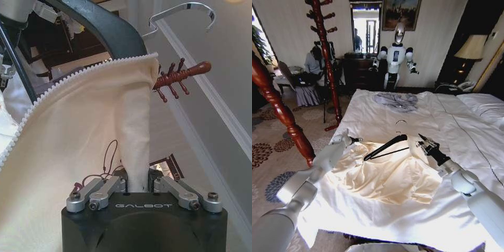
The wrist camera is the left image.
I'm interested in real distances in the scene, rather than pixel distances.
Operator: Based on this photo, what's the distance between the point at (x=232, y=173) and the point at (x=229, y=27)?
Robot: Somewhere around 2.0 m.
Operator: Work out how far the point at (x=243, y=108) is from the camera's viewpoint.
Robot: About 2.6 m.
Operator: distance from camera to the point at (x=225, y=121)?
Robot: Estimated at 2.8 m.
